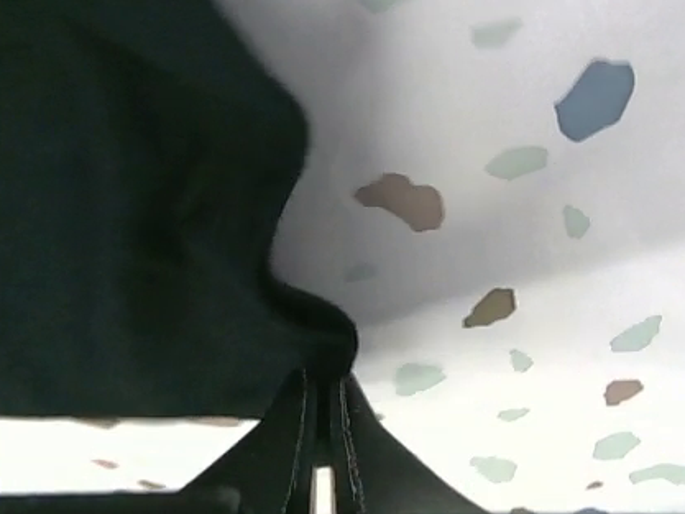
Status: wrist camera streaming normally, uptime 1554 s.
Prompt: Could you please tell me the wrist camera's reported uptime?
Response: The reported uptime is 1554 s.

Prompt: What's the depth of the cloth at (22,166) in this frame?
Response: Approximately 14 centimetres

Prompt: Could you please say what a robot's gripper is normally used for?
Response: Grasping and holding objects

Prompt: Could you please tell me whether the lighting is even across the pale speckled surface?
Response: No, part of the surface is in shadow while the lower part is very bright.

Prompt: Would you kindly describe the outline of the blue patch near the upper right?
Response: An irregular, angular blob

